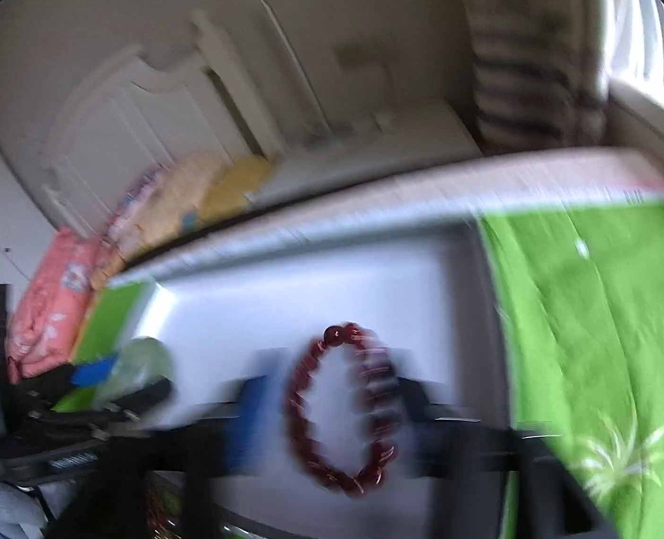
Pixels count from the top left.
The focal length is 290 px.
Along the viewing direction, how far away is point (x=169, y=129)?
34 in.
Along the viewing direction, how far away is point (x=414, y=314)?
6 in.
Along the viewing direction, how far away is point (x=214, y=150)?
36 in.
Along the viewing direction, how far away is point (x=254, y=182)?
31 in.
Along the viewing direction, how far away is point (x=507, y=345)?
4 in.
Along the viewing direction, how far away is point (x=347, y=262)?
8 in.
